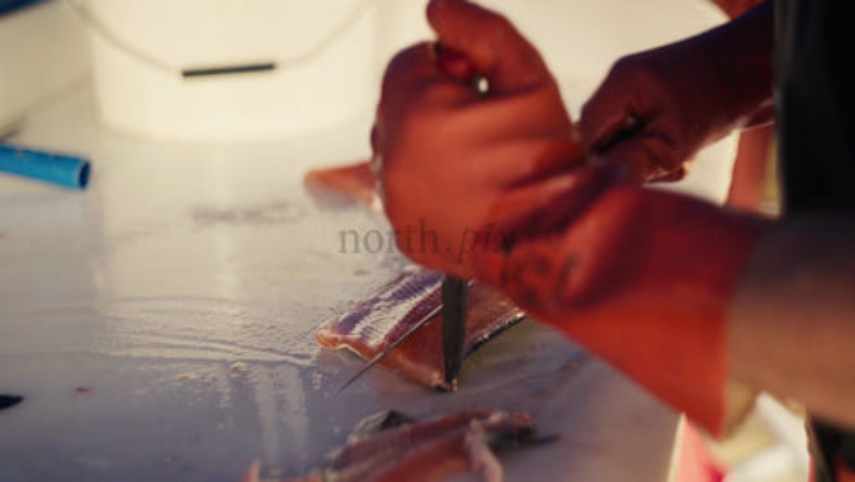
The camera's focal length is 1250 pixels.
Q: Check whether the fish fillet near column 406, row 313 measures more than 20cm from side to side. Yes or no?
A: no
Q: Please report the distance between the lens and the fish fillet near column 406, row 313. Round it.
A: about 89cm
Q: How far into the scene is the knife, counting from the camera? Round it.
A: about 84cm
